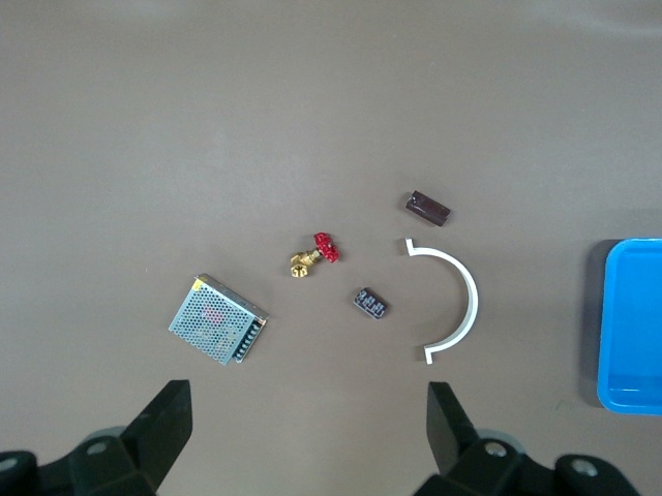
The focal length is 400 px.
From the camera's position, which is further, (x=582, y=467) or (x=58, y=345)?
(x=58, y=345)

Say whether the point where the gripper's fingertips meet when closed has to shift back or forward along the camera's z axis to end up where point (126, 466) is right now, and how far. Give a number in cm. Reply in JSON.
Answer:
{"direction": "back", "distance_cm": 7.0}

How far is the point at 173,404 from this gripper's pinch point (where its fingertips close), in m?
0.06

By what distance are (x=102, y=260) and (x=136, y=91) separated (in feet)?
0.94

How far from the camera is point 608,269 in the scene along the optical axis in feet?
1.88

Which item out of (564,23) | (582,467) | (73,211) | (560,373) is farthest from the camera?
(73,211)

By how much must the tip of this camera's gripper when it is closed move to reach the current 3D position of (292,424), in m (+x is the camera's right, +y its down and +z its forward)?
(-0.061, 0.229, 0.513)

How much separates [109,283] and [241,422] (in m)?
0.33

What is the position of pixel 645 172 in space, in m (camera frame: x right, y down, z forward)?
(0.460, -0.119, 0.587)

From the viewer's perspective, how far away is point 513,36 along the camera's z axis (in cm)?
58.5

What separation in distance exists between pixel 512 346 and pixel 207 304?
487 millimetres

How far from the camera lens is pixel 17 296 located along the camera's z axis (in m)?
0.69

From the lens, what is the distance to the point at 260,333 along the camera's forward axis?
0.67 meters

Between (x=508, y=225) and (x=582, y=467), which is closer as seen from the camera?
(x=582, y=467)

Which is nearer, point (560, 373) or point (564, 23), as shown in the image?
point (564, 23)

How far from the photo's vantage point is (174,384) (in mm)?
146

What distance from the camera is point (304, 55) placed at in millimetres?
613

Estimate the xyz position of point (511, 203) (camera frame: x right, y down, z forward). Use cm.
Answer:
(27.0, -7.5, 60.8)

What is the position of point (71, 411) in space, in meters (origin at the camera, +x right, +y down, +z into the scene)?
(-0.469, 0.285, 0.709)

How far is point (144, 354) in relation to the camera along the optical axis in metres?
0.69

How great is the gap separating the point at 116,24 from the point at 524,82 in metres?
0.64

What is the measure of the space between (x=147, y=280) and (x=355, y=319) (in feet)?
1.16

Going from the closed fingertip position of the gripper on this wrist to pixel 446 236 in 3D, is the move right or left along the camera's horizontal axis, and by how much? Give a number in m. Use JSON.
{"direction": "right", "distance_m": 0.184}

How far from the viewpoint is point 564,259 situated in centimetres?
61.0

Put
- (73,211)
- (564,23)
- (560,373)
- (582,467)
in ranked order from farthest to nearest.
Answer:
(73,211) → (560,373) → (564,23) → (582,467)

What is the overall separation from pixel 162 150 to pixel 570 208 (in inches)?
25.35

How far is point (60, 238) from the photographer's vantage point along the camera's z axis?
0.68 meters
